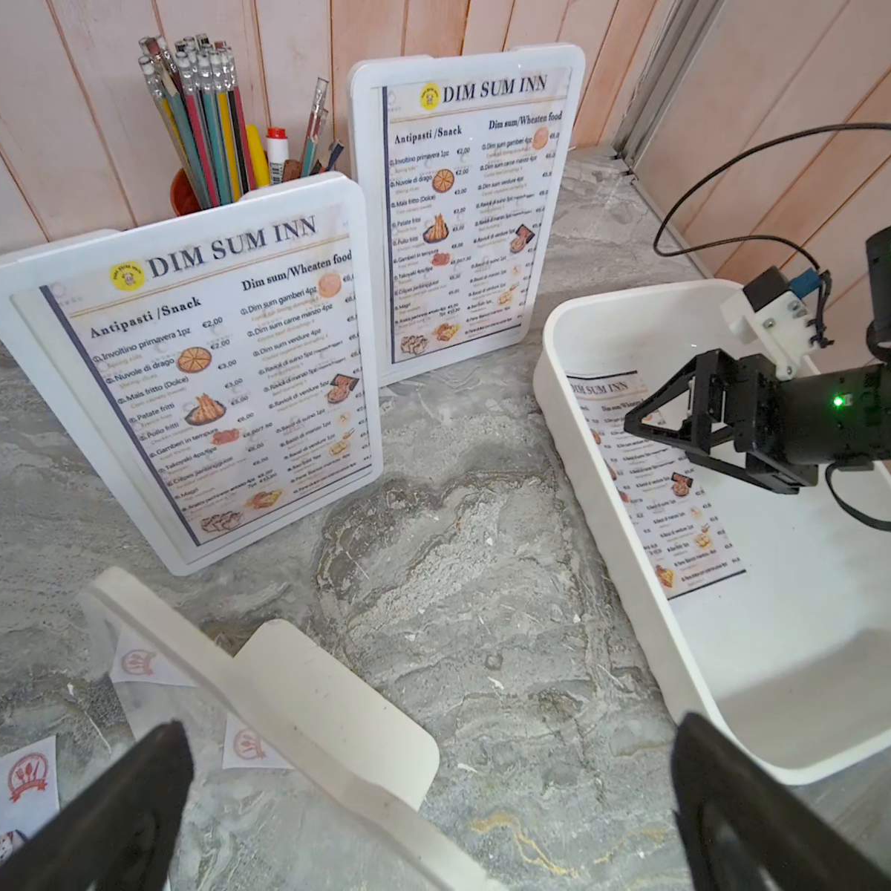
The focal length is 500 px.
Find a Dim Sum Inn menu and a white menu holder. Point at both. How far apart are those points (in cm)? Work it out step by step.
Dim Sum Inn menu: at (686, 543), depth ≈ 42.2 cm
White menu holder: at (463, 125), depth ≈ 31.8 cm
Gap in the image plane ≈ 33.1 cm
Depth gap = 42.2 − 31.8 = 10.4 cm
Total distance = √(gap in the image plane² + depth gap²) = √(33.1² + 10.4²) = 34.7 cm
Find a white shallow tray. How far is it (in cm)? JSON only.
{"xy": [834, 647], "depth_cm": 40.5}
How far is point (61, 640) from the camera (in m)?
0.323
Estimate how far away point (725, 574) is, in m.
0.416
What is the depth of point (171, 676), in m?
0.324
